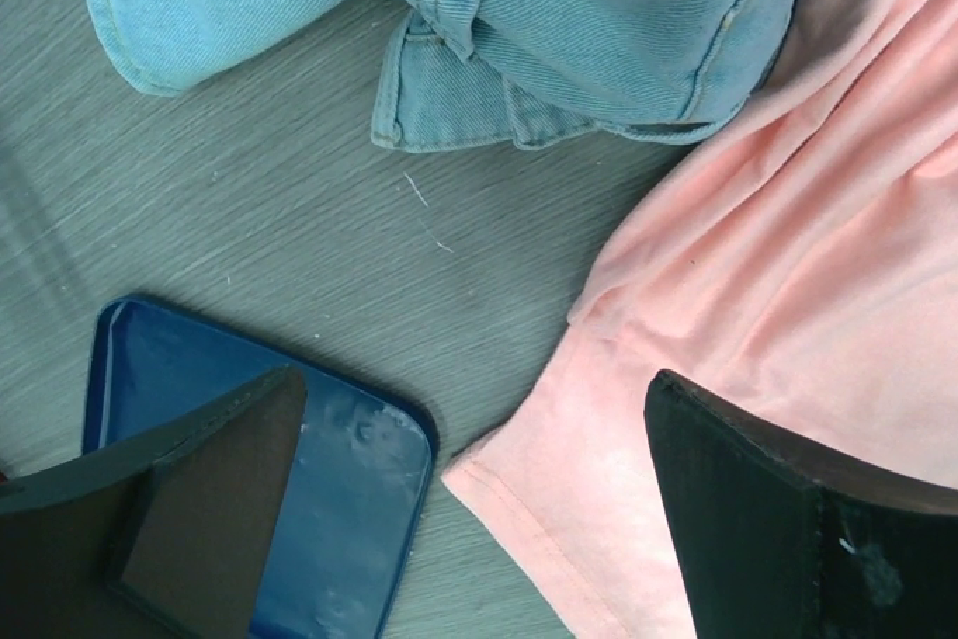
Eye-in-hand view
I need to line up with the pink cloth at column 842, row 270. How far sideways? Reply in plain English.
Just about 0.13 metres right.

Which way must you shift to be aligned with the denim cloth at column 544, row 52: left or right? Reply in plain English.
Right for the denim cloth at column 544, row 52.

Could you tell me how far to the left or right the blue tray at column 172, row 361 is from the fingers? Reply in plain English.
That's 0.15 metres left.

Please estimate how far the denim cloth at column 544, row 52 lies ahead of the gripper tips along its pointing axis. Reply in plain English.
About 0.08 metres along the axis.

